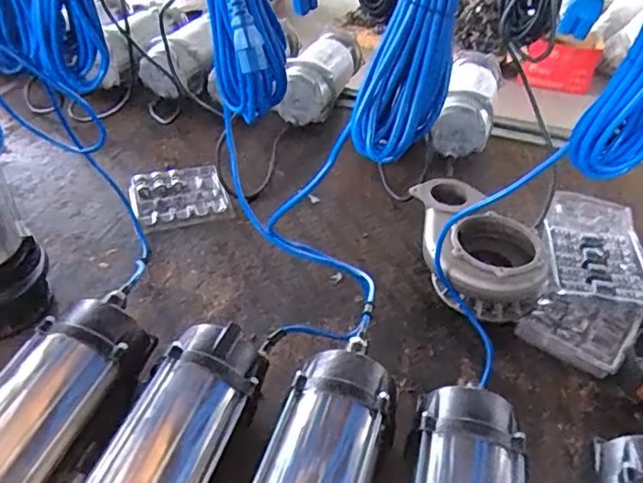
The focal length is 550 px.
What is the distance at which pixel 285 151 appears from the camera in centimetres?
115.6

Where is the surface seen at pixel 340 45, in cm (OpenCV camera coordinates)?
(4.5, -47.1, 133.2)

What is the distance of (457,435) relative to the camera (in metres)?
0.56

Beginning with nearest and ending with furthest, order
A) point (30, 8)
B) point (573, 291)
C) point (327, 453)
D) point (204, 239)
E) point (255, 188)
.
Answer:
point (327, 453) < point (30, 8) < point (573, 291) < point (204, 239) < point (255, 188)

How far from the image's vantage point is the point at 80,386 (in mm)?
604

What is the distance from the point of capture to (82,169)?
3.649ft

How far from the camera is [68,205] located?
3.324ft

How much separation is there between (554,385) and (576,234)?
285mm

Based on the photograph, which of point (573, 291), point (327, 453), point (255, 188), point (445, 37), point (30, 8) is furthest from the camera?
point (255, 188)

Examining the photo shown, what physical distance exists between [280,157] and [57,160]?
0.45 meters

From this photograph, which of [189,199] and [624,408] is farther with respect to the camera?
[189,199]

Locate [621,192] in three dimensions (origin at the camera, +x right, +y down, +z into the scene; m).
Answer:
(0.587, -0.096, 1.083)

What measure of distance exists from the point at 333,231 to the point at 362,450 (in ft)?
1.62

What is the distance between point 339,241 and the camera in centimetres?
97.0

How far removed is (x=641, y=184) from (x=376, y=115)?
32.16 inches

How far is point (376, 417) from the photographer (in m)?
0.57

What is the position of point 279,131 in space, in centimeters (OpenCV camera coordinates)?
(-9.2, -23.8, 120.4)

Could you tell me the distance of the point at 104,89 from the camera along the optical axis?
1.33 meters

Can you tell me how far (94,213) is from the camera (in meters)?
1.00

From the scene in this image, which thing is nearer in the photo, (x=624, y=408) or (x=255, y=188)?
(x=624, y=408)

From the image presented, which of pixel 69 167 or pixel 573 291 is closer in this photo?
pixel 573 291

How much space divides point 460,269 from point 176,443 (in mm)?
448

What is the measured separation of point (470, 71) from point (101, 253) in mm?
894
